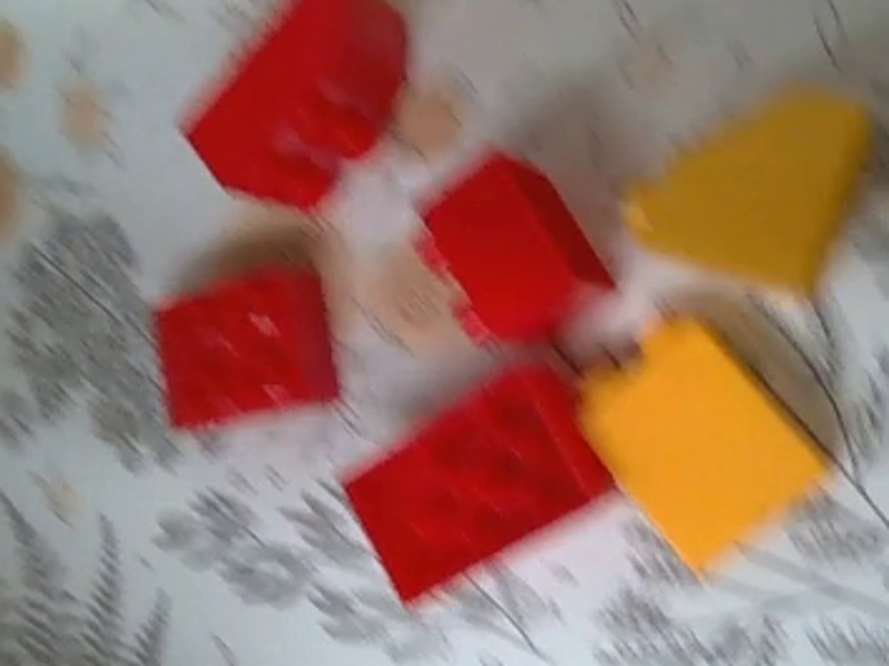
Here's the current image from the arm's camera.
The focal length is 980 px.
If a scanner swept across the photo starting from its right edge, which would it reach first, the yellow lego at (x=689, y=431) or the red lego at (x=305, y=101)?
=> The yellow lego.
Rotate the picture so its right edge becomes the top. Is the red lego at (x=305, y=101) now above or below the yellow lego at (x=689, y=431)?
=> Below.
